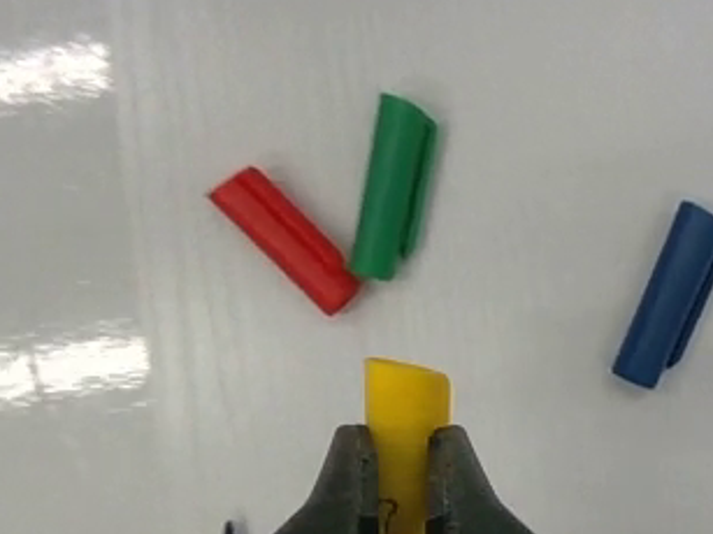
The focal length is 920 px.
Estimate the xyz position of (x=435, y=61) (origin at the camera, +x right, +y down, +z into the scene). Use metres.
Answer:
(0.019, -0.048, 0.218)

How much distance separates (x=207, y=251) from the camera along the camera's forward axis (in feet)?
0.745

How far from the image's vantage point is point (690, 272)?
0.198m

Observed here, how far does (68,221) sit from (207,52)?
0.179ft

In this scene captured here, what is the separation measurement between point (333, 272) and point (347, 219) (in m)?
0.015

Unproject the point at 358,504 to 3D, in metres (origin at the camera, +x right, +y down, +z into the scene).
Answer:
(0.000, 0.028, 0.105)

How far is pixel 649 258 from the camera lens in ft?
0.682

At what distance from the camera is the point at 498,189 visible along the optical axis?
215 mm

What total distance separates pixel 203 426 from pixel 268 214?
0.055 m

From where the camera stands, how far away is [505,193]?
214 millimetres

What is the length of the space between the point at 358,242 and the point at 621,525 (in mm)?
90

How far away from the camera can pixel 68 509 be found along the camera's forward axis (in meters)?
0.231

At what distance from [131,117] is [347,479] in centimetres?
14.3

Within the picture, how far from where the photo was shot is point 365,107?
0.725 ft

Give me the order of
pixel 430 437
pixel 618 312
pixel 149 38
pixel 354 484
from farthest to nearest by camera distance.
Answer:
pixel 149 38 → pixel 618 312 → pixel 430 437 → pixel 354 484

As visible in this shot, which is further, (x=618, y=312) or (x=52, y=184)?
(x=52, y=184)

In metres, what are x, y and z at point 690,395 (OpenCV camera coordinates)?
(0.077, 0.030, 0.205)

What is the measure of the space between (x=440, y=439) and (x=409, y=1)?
0.405 feet

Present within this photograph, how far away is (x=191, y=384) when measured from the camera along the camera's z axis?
0.744 feet

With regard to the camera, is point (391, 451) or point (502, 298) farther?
point (502, 298)

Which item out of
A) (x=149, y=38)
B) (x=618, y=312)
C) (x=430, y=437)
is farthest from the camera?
(x=149, y=38)

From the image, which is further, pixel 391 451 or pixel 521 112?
pixel 521 112

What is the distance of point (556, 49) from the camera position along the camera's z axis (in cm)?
21.3
